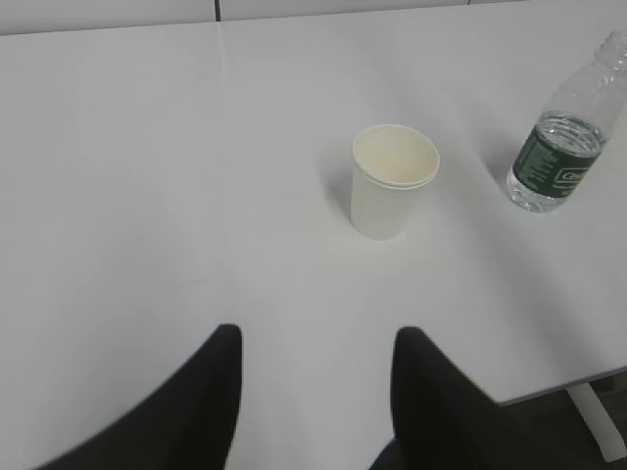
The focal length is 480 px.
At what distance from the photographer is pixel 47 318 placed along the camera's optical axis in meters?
0.358

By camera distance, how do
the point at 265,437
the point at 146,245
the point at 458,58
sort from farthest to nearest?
the point at 458,58 → the point at 146,245 → the point at 265,437

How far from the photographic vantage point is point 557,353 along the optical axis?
370mm

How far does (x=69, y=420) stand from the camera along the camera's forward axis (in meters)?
0.314

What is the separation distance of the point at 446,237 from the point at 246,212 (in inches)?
7.19

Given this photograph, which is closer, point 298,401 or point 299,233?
point 298,401

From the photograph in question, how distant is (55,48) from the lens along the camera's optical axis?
0.584 m

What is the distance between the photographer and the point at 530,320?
0.386m

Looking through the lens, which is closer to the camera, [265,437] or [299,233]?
[265,437]

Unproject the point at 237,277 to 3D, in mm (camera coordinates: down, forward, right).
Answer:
(48, 393, -62)

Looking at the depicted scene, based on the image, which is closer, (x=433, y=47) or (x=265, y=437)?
(x=265, y=437)

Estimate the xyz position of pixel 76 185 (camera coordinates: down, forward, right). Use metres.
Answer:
(-0.031, 0.445, -0.217)

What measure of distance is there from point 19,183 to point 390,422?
37.9 cm

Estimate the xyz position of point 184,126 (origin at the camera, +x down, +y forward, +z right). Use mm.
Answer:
(-97, 510, -136)

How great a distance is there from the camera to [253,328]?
0.365m

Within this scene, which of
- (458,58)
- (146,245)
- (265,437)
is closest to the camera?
(265,437)

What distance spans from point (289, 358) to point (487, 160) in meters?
0.301

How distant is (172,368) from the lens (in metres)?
0.340

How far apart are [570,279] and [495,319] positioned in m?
0.086

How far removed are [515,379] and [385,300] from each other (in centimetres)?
10.9

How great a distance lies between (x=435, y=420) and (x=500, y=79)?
0.599 meters

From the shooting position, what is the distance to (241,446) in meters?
0.310

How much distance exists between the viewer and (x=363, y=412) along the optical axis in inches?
13.00
